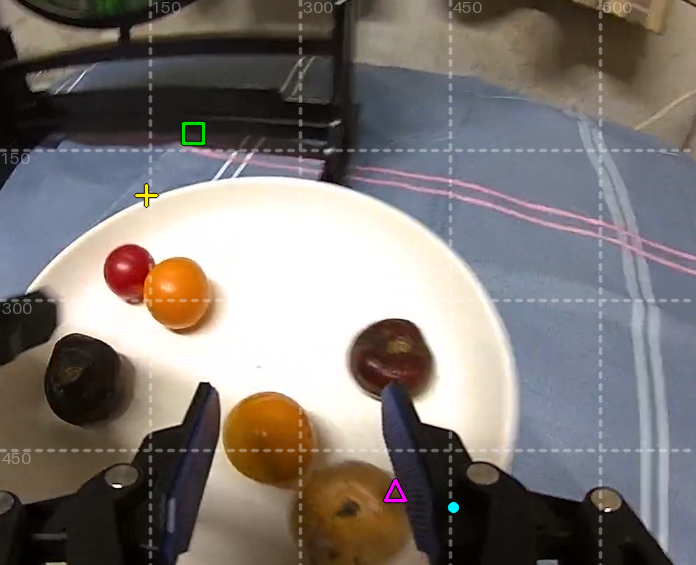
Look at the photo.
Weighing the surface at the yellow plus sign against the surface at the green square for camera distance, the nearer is the surface at the yellow plus sign.
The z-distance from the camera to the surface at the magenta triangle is 5.7 inches.
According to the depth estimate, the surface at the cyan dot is 2.8 inches from the camera.
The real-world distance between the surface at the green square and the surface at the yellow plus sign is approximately 3.5 inches.
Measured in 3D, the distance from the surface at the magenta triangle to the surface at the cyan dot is 3.2 inches.
